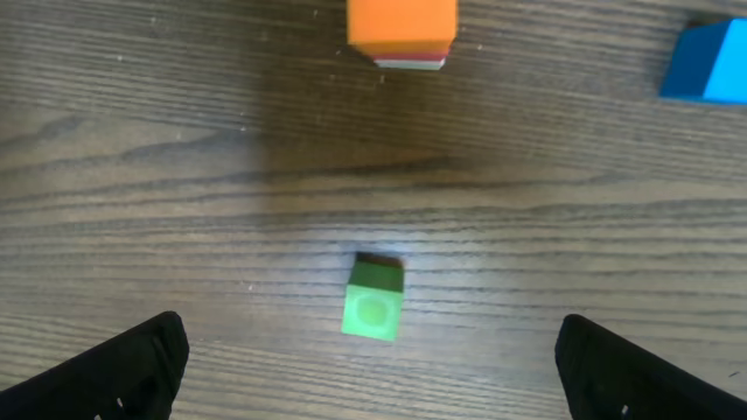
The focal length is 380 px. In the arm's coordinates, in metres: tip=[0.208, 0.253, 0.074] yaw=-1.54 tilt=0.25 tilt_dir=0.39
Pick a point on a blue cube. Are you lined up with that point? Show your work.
Blue cube: at (706, 61)
Going straight down, the gripper lands at: (392, 227)
Gap right in the image: about 0.112 m
Gap up in the image: about 0.075 m
Image right, in the arm's axes = (cos(yaw), sin(yaw)) = (cos(-1.54), sin(-1.54)) = (0.031, -1.000)
Image up, in the arm's axes = (-sin(yaw), cos(yaw)) = (1.000, 0.031)
Move = gap right * image right + gap up * image up = 0.112 * (0.031, -1.000) + 0.075 * (1.000, 0.031) = (0.078, -0.110) m
Goal = tip + move = (0.208, 0.253) + (0.078, -0.110) = (0.286, 0.143) m
Distance to move = sqrt(0.078^2 + (-0.110)^2) = 0.135 m
Lined up (within 0.02 m)? 0.135 >= 0.02, so no
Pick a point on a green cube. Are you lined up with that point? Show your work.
Green cube: at (374, 302)
Going straight down, the gripper lands at: (392, 227)
Gap right in the image: about -0.006 m
Gap up in the image: about -0.028 m
Image right, in the arm's axes = (cos(yaw), sin(yaw)) = (cos(-1.54), sin(-1.54)) = (0.031, -1.000)
Image up, in the arm's axes = (-sin(yaw), cos(yaw)) = (1.000, 0.031)
Move = gap right * image right + gap up * image up = -0.006 * (0.031, -1.000) + (-0.028) * (1.000, 0.031) = (-0.028, 0.005) m
Goal = tip + move = (0.208, 0.253) + (-0.028, 0.005) = (0.180, 0.258) m
Distance to move = sqrt((-0.028)^2 + 0.005^2) = 0.028 m
Lined up (within 0.02 m)? 0.028 >= 0.02, so no
